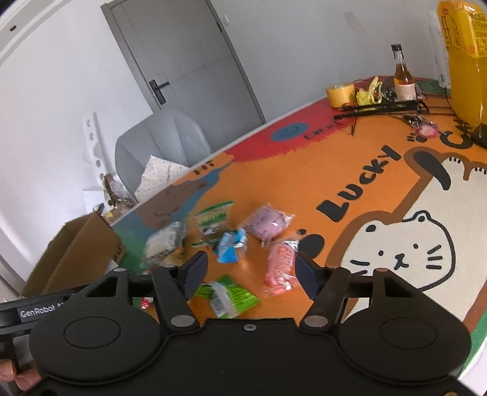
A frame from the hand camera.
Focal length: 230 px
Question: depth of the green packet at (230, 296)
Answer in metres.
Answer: Approx. 0.198m

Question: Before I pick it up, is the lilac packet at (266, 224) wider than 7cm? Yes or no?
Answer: No

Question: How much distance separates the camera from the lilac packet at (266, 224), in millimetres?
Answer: Approx. 255mm

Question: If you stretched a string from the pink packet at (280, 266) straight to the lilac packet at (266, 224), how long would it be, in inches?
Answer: Approx. 2.5in

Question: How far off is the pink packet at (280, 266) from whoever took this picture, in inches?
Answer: Approx. 8.0in

